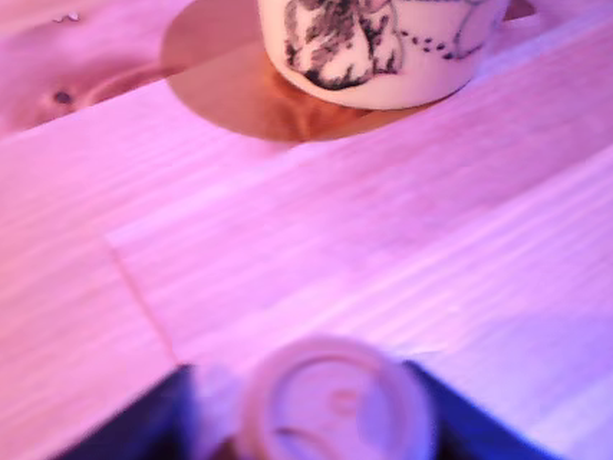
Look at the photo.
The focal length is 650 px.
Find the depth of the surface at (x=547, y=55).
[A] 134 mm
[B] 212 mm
B
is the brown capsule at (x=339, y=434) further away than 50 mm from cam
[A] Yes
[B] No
A
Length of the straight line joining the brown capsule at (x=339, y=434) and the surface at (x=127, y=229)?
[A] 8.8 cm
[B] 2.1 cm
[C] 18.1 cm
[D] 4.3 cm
A
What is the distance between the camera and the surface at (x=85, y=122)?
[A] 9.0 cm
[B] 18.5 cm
B
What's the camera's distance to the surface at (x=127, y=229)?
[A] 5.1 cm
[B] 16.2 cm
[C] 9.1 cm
B
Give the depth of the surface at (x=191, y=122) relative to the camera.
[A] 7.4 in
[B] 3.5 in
A
